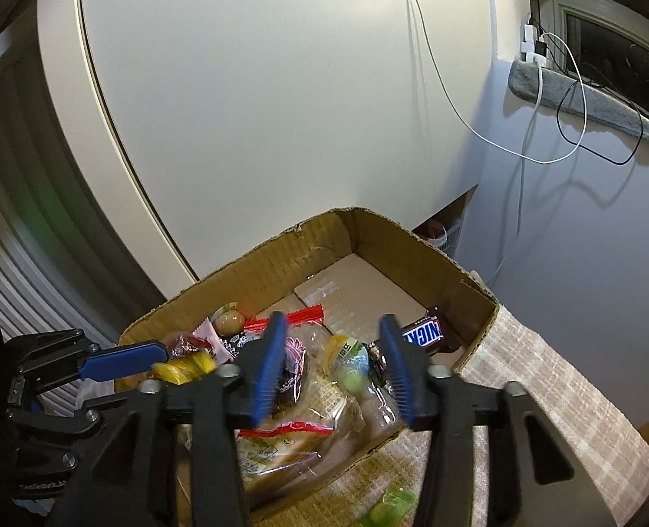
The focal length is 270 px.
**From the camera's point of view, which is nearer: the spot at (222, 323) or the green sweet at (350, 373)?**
The green sweet at (350, 373).

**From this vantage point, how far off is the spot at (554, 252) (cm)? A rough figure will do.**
Around 46 centimetres.

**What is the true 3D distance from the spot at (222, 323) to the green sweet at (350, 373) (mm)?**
Around 115 millimetres.

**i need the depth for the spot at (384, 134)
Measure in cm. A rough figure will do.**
Around 32 centimetres.

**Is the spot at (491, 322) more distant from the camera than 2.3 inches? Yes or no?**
Yes.

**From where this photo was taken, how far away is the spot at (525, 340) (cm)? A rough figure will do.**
Around 18 centimetres.

